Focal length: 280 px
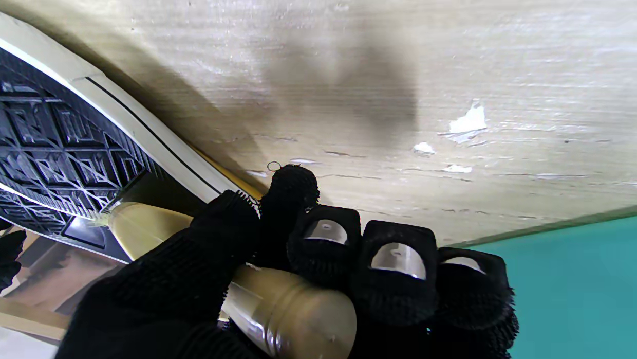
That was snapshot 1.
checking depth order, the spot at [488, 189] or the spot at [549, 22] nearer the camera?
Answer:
spot at [549, 22]
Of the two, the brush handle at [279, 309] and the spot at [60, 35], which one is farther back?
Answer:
spot at [60, 35]
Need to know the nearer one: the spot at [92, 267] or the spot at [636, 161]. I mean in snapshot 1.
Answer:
spot at [636, 161]
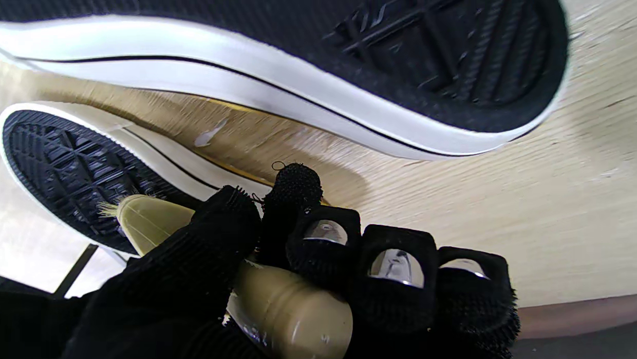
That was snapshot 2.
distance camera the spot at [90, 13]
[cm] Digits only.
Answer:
7.2
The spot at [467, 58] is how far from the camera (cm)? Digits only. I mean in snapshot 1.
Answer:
10.1
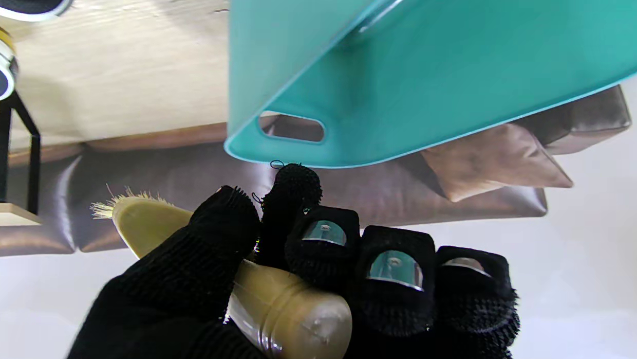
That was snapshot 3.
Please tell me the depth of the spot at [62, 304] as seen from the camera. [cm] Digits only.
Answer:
47.7
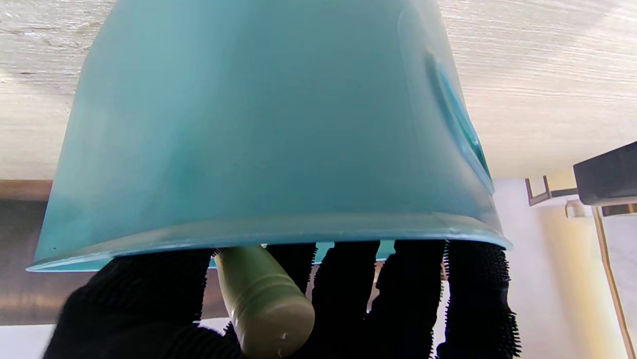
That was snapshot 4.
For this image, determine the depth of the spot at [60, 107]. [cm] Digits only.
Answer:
24.6
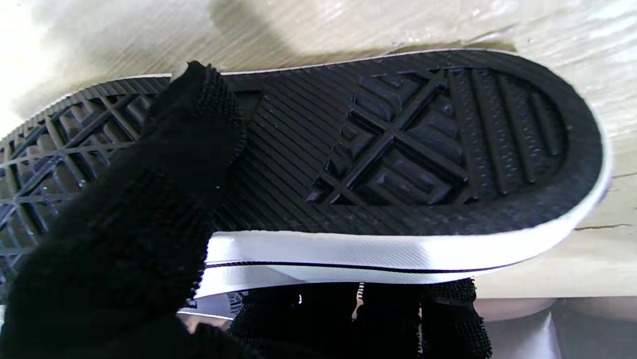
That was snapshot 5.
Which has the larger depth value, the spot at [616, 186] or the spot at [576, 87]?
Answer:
spot at [616, 186]
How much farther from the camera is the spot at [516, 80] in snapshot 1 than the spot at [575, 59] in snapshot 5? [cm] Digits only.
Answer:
2.1
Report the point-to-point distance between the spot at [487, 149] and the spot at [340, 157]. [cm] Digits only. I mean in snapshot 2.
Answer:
10.8
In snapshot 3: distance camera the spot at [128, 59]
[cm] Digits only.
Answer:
32.6
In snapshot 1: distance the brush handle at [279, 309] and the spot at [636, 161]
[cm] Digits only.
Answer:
15.6
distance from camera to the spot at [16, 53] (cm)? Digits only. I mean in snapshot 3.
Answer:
30.1
